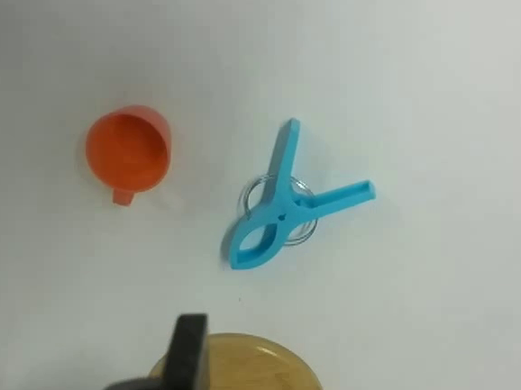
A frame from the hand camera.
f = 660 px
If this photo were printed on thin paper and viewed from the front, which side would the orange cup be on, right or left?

left

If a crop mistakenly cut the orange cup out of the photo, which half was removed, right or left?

left

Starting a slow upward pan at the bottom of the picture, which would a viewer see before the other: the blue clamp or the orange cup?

the blue clamp

